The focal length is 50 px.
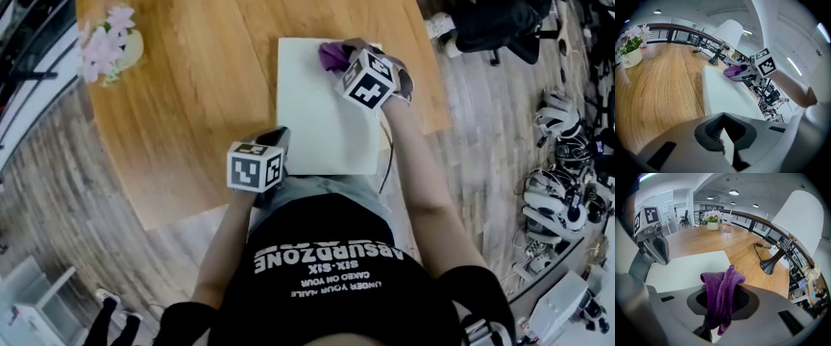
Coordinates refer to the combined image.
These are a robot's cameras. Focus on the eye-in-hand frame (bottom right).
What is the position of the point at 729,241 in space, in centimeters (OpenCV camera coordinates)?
(4.3, -12.2, 36.1)

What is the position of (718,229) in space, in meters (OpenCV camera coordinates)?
(-0.053, -0.308, 0.508)

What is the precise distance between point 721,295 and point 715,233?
0.449 m

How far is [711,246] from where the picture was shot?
0.985ft

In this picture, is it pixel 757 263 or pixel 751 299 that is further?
pixel 757 263

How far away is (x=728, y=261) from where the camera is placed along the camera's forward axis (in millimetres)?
157

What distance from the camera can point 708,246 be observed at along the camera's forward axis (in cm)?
29.2

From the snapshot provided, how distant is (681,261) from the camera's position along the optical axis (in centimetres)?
13.9

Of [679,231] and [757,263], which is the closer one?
[757,263]

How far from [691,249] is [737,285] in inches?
11.58

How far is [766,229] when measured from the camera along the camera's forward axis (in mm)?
3246

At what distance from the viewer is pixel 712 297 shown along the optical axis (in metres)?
0.077

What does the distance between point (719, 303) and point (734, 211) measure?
1.021 meters

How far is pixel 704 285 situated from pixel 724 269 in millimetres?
67

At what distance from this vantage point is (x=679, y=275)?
0.359 ft

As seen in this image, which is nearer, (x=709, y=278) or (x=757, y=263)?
(x=709, y=278)

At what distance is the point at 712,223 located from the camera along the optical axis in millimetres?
432

